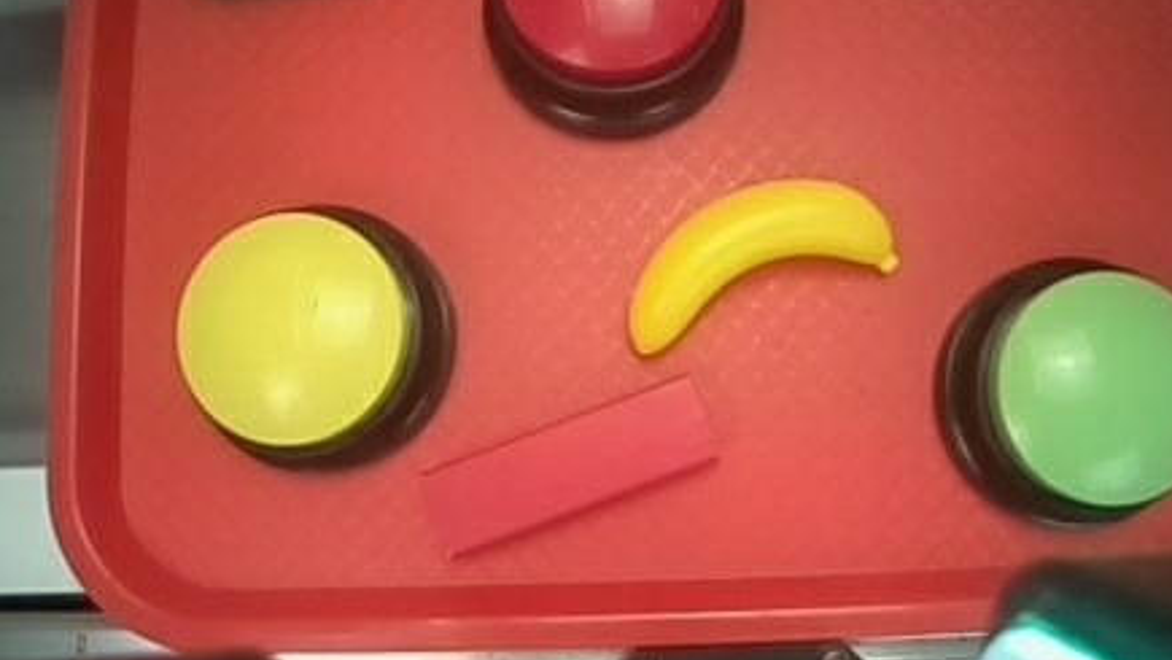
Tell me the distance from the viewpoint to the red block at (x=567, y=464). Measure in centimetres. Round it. 27 cm
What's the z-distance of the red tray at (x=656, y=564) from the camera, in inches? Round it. 11 in
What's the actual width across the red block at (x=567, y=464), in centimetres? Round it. 3 cm
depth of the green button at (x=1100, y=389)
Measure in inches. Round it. 10 in
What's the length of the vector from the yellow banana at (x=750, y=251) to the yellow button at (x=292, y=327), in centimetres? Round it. 14 cm
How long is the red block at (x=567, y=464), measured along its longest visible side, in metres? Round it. 0.09 m
